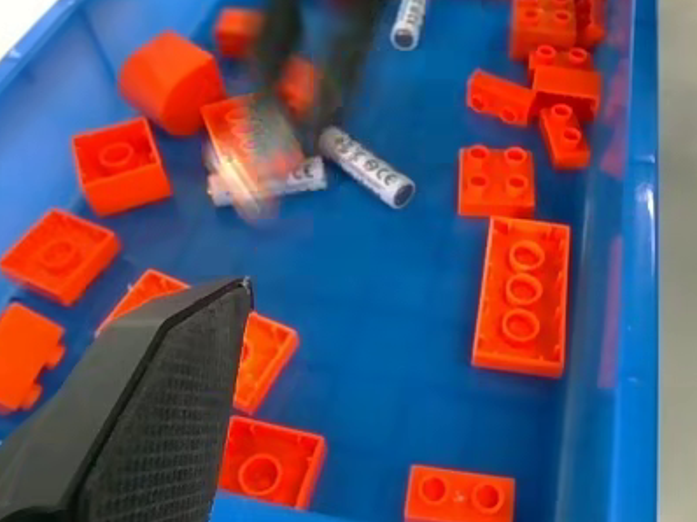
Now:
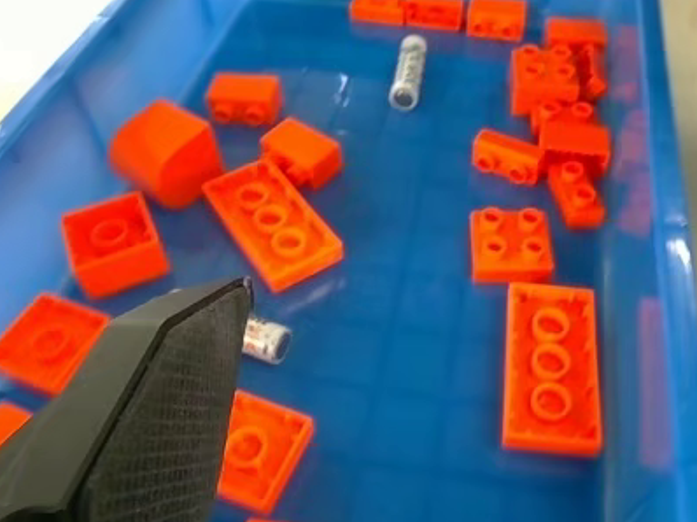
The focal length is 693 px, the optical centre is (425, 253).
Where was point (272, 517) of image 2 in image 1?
[254, 415]
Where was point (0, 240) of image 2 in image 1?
[14, 155]
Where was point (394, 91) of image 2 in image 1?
[395, 32]
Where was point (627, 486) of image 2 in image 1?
[582, 401]
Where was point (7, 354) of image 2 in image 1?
[20, 262]
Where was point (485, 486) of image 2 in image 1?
[454, 398]
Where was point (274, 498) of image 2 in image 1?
[257, 399]
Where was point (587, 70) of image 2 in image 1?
[586, 17]
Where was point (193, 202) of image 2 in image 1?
[196, 130]
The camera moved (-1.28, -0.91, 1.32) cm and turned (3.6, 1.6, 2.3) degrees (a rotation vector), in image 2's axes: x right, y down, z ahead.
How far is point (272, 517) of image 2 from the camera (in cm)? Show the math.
In image 1: (254, 415)
Lens distortion: small
Corrected for the turn = (254, 415) rotated by (-3.6, -1.6, -2.3) degrees = (238, 470)
Shift in y = 470 - 517 = -47 px
Pixels from centre = 470 - 253 = 217 px
Depth = (focal length * move down - pixels from centre * move ahead) / shift = (693 * (-0.91) - 217 * 1.32) / (-47) = (-630.63 - 286.44) / (-47) = -917.07 / (-47) = 19.5 cm
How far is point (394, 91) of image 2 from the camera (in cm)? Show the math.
In image 1: (395, 32)
Lens distortion: small
Corrected for the turn = (395, 32) rotated by (-3.6, -1.6, -2.3) degrees = (368, 80)
Shift in x = 368 - 394 = -26 px
Pixels from centre = 368 - 425 = -57 px
Depth = (focal length * move right - pixels from centre * move ahead) / shift = (693 * (-1.28) - (-57) * 1.32) / (-26) = (-887.04 - (-75.24)) / (-26) = -811.8 / (-26) = 31.2 cm
